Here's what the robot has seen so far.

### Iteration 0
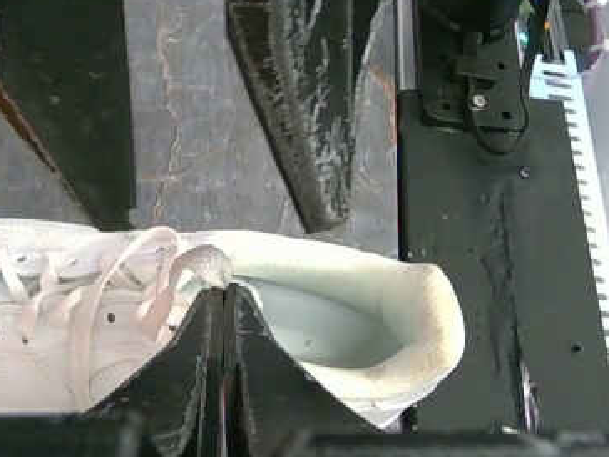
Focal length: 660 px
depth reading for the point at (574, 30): 49.4 centimetres
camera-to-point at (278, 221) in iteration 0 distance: 38.1 centimetres

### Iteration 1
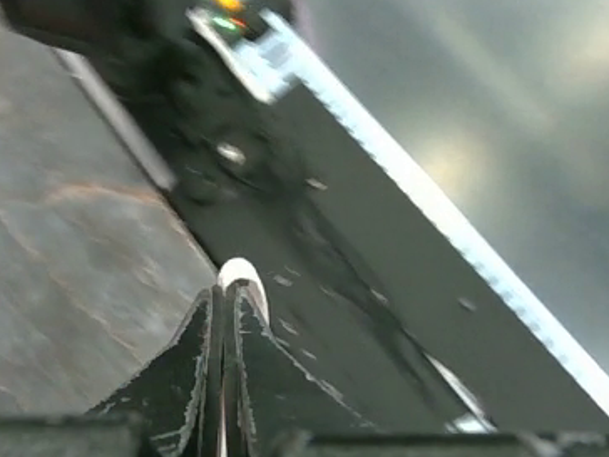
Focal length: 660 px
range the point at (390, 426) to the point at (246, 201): 15.1 centimetres
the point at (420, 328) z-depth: 37.3 centimetres

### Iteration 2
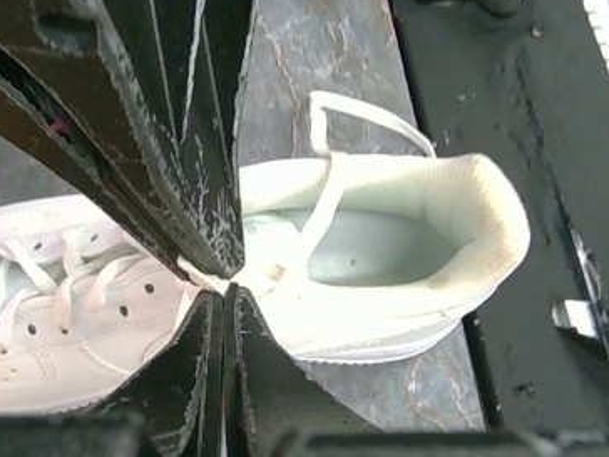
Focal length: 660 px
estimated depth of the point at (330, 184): 25.5 centimetres
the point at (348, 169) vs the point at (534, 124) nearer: the point at (348, 169)
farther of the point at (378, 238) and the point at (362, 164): the point at (378, 238)
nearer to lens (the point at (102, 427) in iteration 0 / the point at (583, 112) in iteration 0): the point at (102, 427) in iteration 0
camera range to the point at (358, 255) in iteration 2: 30.5 centimetres
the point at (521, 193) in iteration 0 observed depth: 42.2 centimetres
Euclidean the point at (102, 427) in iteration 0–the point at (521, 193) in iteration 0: 41.5 centimetres
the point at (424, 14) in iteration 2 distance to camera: 39.3 centimetres
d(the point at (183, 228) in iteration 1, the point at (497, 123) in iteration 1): 19.9 centimetres
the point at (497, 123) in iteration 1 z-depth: 40.6 centimetres
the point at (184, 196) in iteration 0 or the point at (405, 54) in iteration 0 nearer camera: the point at (184, 196) in iteration 0
